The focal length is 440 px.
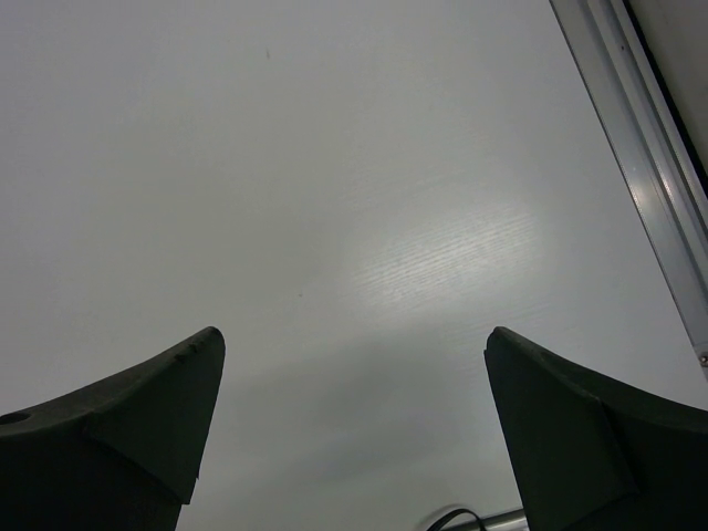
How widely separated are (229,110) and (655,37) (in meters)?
0.42

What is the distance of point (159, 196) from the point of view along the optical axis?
438 millimetres

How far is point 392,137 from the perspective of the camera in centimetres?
41.4

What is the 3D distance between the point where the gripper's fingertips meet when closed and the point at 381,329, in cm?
25.4

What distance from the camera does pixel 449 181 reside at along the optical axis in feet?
1.32

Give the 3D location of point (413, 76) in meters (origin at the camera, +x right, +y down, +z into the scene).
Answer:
(0.052, -0.184, 0.417)

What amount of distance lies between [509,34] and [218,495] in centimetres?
51.4

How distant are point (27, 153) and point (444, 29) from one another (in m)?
0.45

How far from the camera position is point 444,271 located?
1.302 feet

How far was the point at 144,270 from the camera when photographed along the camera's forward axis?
433 mm

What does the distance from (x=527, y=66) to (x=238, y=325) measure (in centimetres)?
36.6

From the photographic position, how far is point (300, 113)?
1.401 ft

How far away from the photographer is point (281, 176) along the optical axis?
42.4 cm

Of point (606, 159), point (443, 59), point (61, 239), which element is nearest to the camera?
point (606, 159)

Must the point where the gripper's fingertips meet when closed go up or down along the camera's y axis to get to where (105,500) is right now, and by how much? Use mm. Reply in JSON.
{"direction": "down", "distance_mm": 19}

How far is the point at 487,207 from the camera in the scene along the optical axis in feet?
1.30

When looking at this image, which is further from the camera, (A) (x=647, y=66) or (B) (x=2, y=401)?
(B) (x=2, y=401)

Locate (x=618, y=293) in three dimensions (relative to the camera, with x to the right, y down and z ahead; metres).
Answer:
(0.227, 0.022, 0.377)

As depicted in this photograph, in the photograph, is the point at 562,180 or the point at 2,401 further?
the point at 2,401

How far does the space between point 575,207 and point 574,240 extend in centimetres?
3.0

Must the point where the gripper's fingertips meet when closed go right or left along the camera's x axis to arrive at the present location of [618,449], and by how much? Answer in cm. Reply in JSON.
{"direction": "right", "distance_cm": 4.6}

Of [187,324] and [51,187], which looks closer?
[187,324]

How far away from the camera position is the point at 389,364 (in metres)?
0.40

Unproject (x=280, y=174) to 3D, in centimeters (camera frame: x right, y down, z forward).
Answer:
(-7.7, -9.2, 42.4)

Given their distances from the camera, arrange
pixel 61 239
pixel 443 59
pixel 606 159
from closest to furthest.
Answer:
pixel 606 159 → pixel 443 59 → pixel 61 239

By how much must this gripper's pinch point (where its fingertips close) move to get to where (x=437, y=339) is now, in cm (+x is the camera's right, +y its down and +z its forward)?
(7.2, 4.0, 24.4)

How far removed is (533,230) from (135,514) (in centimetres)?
37.3
